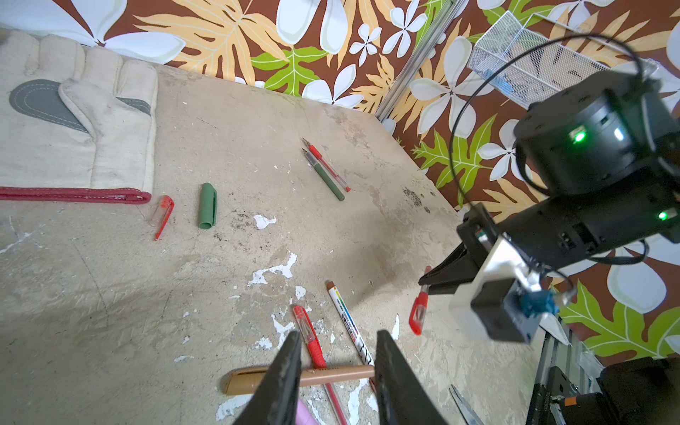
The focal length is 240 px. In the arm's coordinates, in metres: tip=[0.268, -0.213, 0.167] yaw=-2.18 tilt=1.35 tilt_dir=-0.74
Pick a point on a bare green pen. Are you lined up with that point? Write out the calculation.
Bare green pen: pixel (315, 164)
Where the gripper would land if lowered straight down: (242, 418)
Error right in the image ≈ 0.026 m
Error up in the image ≈ 0.339 m
Image right, in the arm's axes = (cos(yaw), sin(yaw)) = (cos(-2.18), sin(-2.18)) = (-0.572, -0.820)
Image up, in the arm's axes = (-sin(yaw), cos(yaw)) = (0.820, -0.572)
Move = error right * image right + error up * image up = 0.026 * (-0.572, -0.820) + 0.339 * (0.820, -0.572) = (0.263, -0.215) m
Goal = tip + move = (0.268, -0.213) + (0.263, -0.215) = (0.531, -0.428) m
Length of the move = sqrt(0.263^2 + (-0.215)^2) = 0.340 m
Lined up (within 0.02 m)? 0.340 >= 0.02, so no
